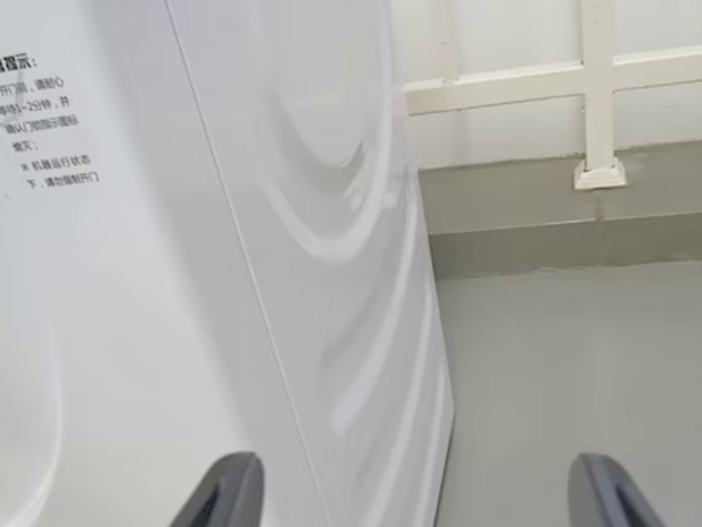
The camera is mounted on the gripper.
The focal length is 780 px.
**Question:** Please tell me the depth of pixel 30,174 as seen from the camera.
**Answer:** 12.0 in

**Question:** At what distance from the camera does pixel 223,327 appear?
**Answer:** 13.2 in

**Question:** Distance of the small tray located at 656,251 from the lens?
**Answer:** I'd need a view that shows the small tray, and this one doesn't.

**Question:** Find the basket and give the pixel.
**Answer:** I can't see the basket here.

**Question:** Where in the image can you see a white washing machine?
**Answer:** 265,180

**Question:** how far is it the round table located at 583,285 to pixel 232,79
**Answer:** I'd need a view that shows the round table, and this one doesn't.

